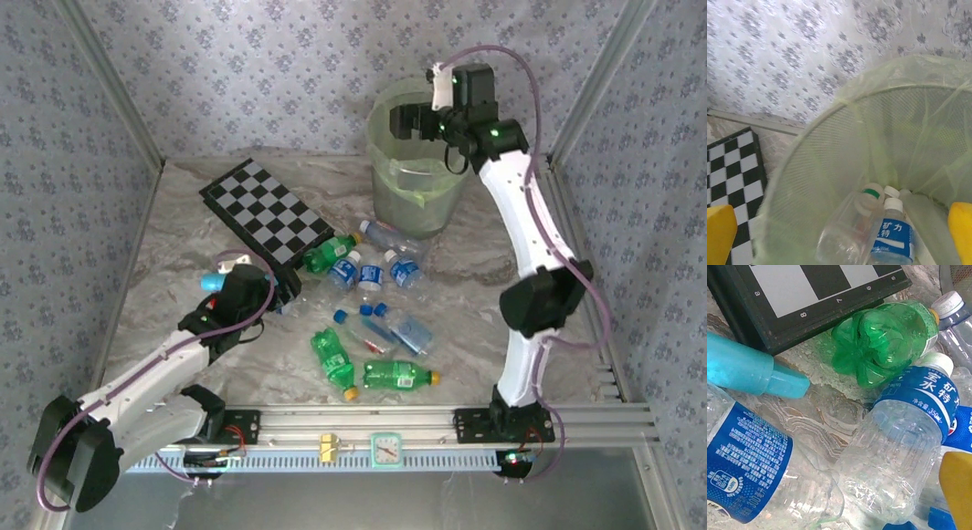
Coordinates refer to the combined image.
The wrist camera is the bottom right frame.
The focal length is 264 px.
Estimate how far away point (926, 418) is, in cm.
19.9
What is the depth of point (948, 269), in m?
0.37
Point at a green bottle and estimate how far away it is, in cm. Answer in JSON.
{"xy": [880, 341], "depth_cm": 18.8}
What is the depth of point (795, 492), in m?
0.14
